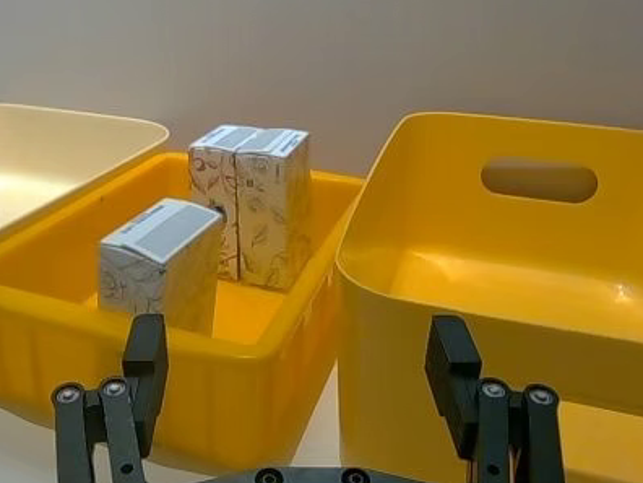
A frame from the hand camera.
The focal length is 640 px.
The depth of point x=397, y=25 is 48 centimeters.
The distance separating point x=322, y=420 and point x=397, y=25 is roughly 30 centimeters.
Between point x=630, y=78 and point x=345, y=304, the lens is nearest to point x=345, y=304.
